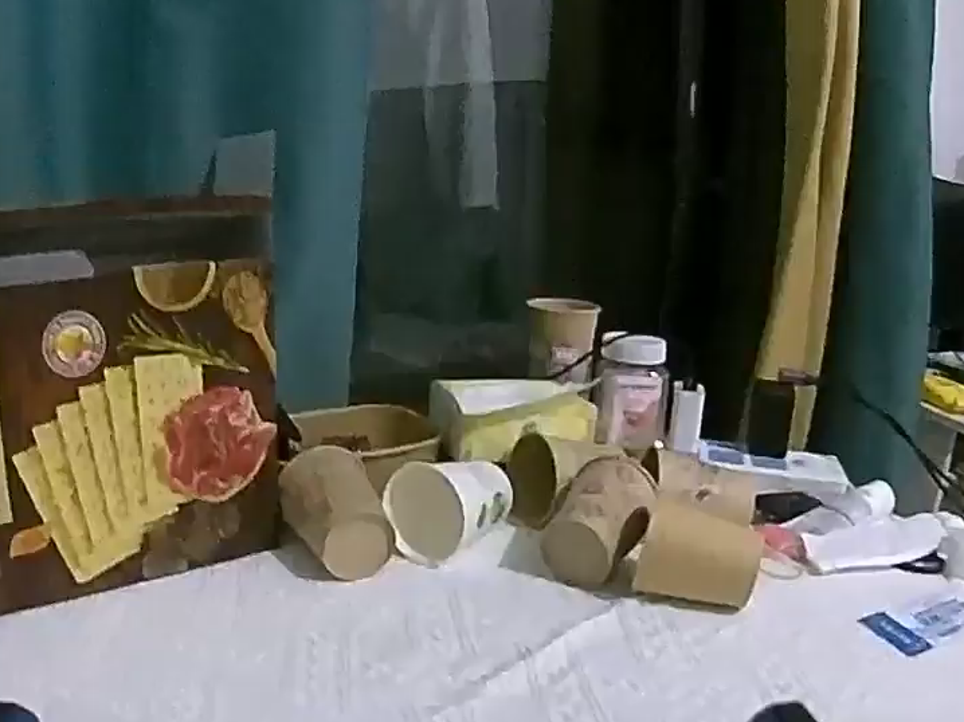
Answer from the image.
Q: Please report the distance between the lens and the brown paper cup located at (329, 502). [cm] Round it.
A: 59 cm
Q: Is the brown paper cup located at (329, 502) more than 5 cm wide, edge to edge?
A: yes
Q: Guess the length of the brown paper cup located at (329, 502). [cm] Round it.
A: 11 cm
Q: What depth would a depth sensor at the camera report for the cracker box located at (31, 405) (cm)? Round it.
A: 49 cm
